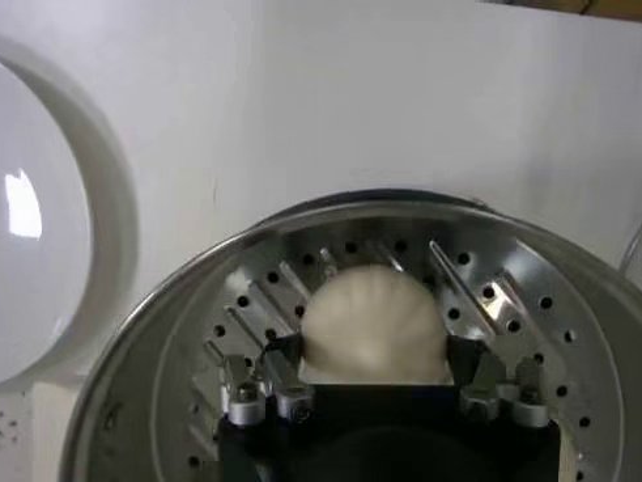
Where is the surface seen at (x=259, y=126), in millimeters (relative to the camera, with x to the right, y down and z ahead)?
(-53, -100, 381)

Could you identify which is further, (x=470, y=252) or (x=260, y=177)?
(x=260, y=177)

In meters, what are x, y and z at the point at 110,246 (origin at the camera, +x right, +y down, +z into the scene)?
(-0.195, 0.006, 0.413)

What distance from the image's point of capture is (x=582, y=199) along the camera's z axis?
36.5 cm

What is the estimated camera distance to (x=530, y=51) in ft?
1.15

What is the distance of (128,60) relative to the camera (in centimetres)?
38.3

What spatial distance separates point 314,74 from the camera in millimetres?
369

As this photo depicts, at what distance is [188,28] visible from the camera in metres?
0.37

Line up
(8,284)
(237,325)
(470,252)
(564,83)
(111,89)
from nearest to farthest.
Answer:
(470,252), (237,325), (564,83), (111,89), (8,284)

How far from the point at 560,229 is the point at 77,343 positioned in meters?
0.47

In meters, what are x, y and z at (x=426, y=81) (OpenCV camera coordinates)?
(0.091, -0.136, 0.361)

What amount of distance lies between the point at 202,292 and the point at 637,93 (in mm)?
387

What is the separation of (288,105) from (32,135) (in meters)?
0.22

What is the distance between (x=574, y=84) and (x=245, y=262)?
1.040 feet

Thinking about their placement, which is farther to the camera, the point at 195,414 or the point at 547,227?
the point at 547,227

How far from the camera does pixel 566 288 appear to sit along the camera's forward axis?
22.8 centimetres

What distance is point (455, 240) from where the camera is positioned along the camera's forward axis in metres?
0.23

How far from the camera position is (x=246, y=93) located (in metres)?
0.38

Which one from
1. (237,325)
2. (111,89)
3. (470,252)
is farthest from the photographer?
(111,89)

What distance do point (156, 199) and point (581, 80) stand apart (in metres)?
0.39

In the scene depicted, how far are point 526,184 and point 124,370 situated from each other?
337 millimetres

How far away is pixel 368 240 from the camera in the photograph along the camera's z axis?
239 millimetres

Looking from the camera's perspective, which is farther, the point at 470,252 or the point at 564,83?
the point at 564,83
